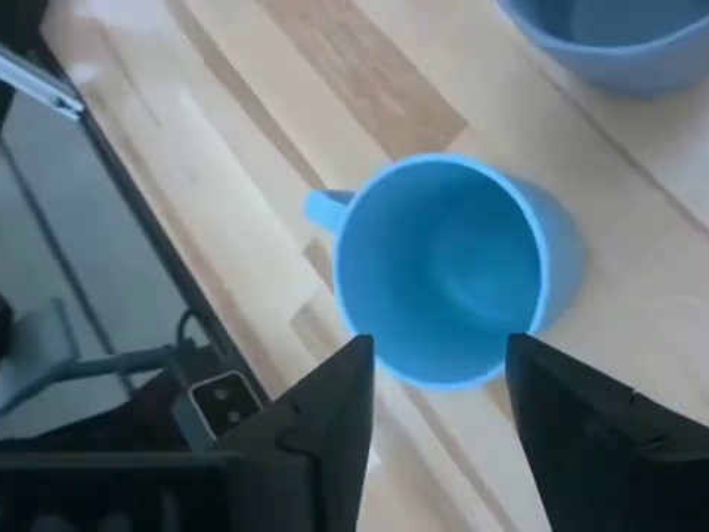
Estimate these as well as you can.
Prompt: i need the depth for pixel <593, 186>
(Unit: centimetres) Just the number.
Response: 22.0

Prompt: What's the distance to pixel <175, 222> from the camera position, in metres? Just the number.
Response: 0.399

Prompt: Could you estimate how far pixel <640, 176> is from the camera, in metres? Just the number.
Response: 0.208

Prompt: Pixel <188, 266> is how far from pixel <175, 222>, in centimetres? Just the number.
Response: 3.8

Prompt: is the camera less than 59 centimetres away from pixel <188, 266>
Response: Yes.

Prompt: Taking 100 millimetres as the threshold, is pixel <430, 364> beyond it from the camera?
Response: Yes.

